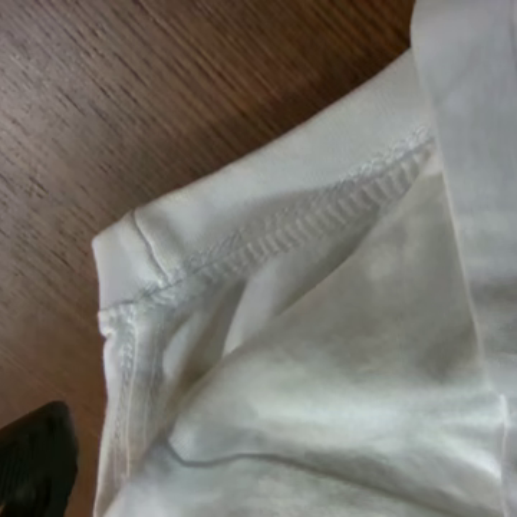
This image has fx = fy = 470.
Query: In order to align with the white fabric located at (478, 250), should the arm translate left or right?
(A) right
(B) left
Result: A
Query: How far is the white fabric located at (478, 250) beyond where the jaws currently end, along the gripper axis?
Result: 8 mm
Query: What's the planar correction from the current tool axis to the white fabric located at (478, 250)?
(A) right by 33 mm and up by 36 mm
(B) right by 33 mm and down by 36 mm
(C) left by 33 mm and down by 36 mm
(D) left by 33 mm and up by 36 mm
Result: A
